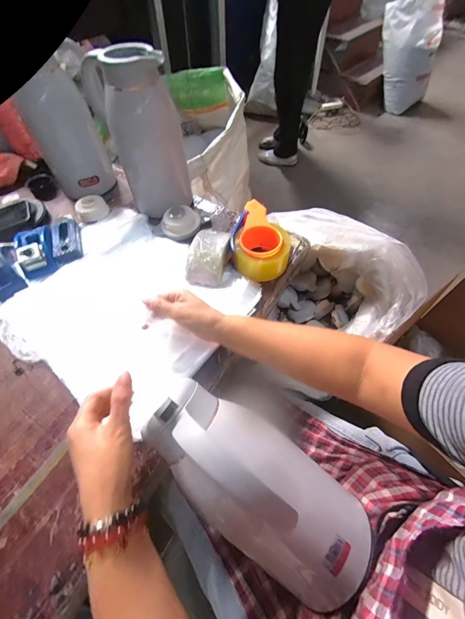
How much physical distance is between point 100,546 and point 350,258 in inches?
26.07

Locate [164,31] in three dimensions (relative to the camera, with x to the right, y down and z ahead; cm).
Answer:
(-45.6, -186.9, 187.6)

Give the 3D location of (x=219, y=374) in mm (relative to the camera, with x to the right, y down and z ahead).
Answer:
(-20, 103, 443)

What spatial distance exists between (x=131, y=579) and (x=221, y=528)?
0.350 ft

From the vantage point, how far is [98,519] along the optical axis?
0.797ft

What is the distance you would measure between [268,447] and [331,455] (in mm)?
209

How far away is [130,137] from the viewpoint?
0.546 metres

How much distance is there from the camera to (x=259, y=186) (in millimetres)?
2038

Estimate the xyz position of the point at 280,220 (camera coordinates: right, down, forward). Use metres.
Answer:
(0.127, -0.238, 0.742)

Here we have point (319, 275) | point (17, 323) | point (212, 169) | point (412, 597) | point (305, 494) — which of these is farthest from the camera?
point (319, 275)

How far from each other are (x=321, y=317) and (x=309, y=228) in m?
0.282

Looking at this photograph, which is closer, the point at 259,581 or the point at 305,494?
the point at 305,494

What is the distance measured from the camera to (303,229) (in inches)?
29.42

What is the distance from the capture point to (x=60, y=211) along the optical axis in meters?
0.689

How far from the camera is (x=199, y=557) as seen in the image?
1.338 feet

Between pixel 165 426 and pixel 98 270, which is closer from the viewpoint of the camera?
pixel 165 426

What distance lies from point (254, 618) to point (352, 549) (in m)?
0.159

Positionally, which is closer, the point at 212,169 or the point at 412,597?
the point at 412,597

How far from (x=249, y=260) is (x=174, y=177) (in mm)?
297

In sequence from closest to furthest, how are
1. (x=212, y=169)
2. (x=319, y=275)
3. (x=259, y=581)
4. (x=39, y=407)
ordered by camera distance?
(x=259, y=581) → (x=39, y=407) → (x=212, y=169) → (x=319, y=275)

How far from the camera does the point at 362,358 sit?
0.344m

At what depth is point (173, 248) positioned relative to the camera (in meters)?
0.586

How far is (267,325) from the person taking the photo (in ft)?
1.305
